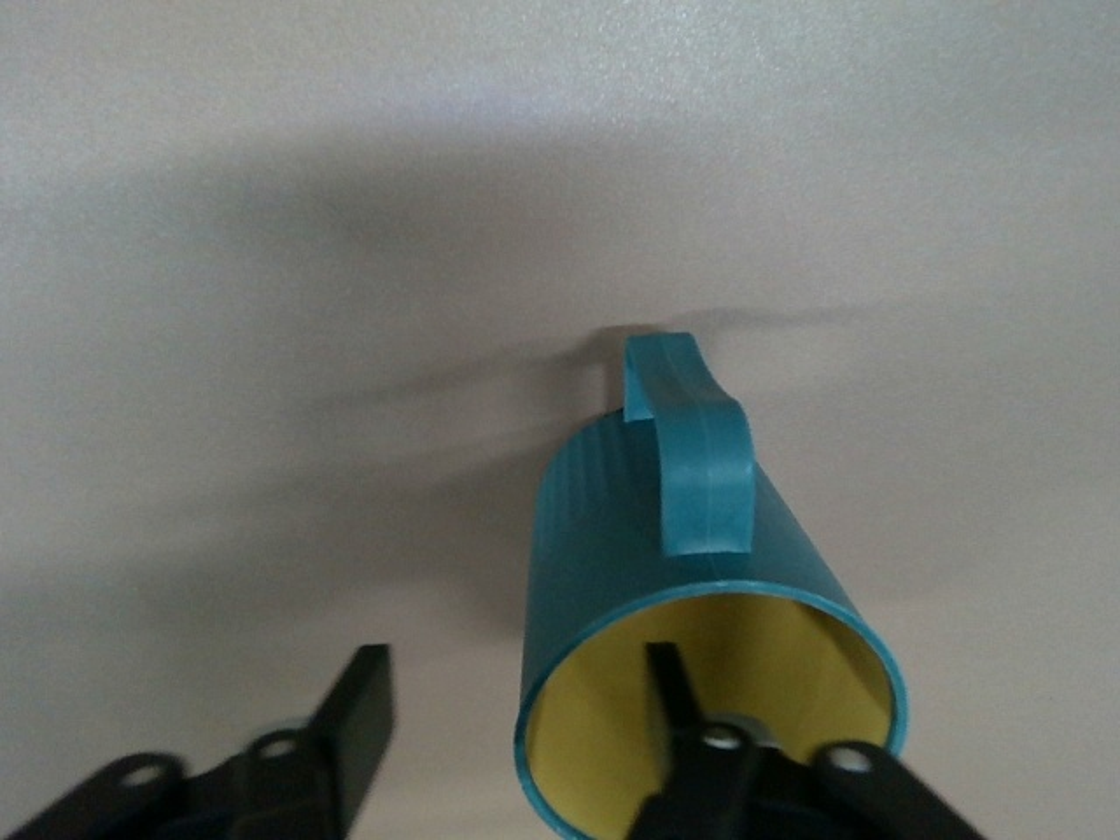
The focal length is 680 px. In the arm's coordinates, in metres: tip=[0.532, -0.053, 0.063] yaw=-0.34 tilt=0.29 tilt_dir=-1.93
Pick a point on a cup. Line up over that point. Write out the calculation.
Cup: at (700, 613)
Where the gripper would land: (519, 669)
Offset right in the image ≈ 0.052 m
Offset up in the image ≈ -0.015 m, after correcting for the viewing angle (in raw pixels, the point is above the landing spot)
Image right, in the arm's axes = (cos(yaw), sin(yaw)) = (cos(-0.34), sin(-0.34)) = (0.943, -0.333)
Image up, in the arm's axes = (-sin(yaw), cos(yaw)) = (0.333, 0.943)
Move = offset right · image right + offset up · image up = 0.052 · (0.943, -0.333) + (-0.015) · (0.333, 0.943) = (0.044, -0.031) m
Target = tip + move = (0.532, -0.053) + (0.044, -0.031) = (0.576, -0.084) m
Length of the move = √(0.044² + (-0.031)²) = 0.054 m
Already lined up (within 0.02 m)? 0.054 ≥ 0.02, so no
